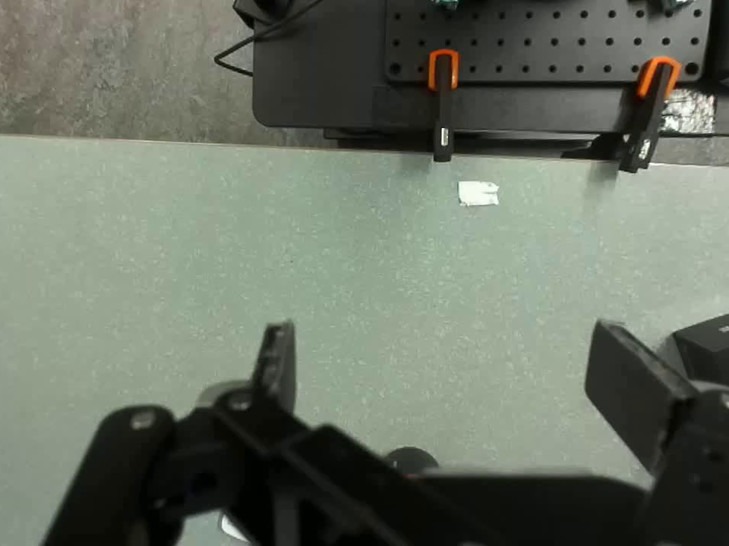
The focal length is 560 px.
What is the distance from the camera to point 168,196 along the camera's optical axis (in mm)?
631

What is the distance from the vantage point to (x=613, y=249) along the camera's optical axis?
597mm

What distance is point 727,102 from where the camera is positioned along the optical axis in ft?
1.758

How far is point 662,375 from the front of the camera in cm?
13.1

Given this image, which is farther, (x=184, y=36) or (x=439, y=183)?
(x=184, y=36)

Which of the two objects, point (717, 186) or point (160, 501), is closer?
point (160, 501)

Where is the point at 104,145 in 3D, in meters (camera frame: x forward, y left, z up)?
(0.632, 0.302, 0.148)

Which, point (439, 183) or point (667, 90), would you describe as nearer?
point (667, 90)

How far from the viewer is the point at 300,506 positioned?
0.094 m

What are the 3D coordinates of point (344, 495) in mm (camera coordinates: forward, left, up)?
(83, 3, -33)

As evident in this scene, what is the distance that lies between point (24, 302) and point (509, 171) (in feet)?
1.934

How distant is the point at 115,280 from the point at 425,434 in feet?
1.325

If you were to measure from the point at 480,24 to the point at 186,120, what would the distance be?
1.094 metres

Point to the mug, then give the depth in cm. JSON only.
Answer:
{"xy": [411, 460], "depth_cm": 62.2}

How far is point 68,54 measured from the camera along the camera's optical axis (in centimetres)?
146.0

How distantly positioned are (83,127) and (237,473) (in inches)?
63.38

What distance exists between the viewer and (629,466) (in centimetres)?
62.1

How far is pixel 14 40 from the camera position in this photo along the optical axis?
1.470 m
